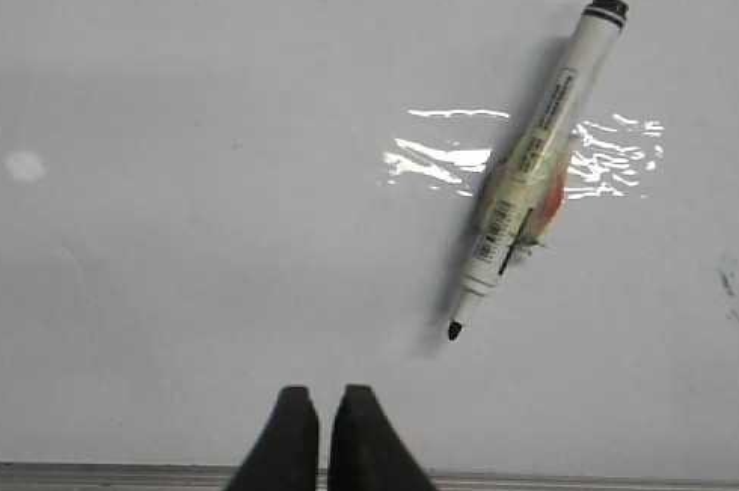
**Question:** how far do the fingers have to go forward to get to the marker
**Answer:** 0.163m

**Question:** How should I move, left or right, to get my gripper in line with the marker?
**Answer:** right

